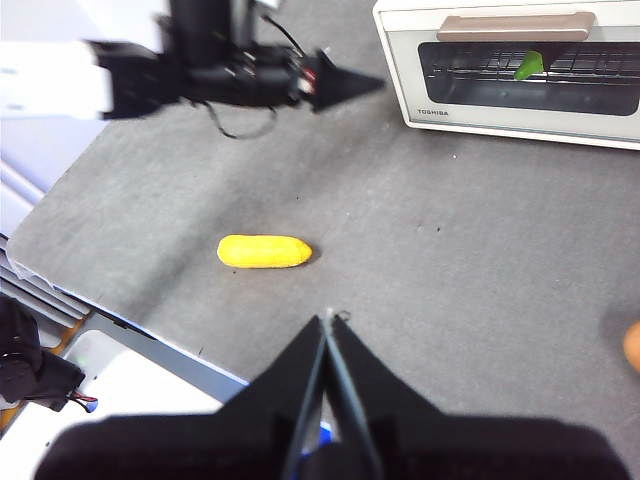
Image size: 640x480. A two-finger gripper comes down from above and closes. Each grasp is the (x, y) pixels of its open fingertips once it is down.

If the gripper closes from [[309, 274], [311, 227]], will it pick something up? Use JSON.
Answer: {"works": false, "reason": "slips"}

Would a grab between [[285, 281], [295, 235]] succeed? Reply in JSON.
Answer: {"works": true}

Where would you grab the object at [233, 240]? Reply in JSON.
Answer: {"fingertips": [[264, 285], [273, 230]]}

